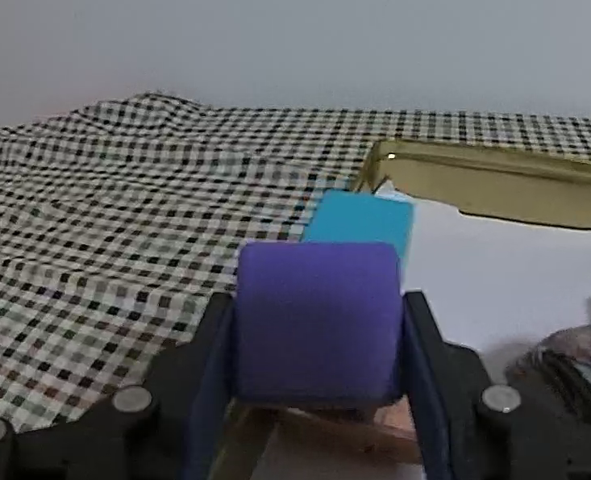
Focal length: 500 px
Is the separation between the purple block at 319,320 and the camera under 5 cm?
[A] No
[B] Yes

[A]

How far away from the viewer does the gold metal tray at 533,178 sit?
[A] 23.2 cm
[B] 10.6 cm

[A]

Estimate the camera's range to the spot at 359,75.
[A] 38.4 cm
[B] 70.0 cm
[C] 232.3 cm
[D] 127.5 cm

[A]

What's the depth of the spot at 263,223 in this frame?
[A] 26.5 cm
[B] 39.1 cm

[A]

closer to camera: the spot at 484,16 or the spot at 190,412?
[A] the spot at 484,16
[B] the spot at 190,412

[B]

Depth estimate for the spot at 350,347, please.
[A] 15.4 cm
[B] 9.9 cm
[C] 37.5 cm
[D] 24.0 cm

[B]

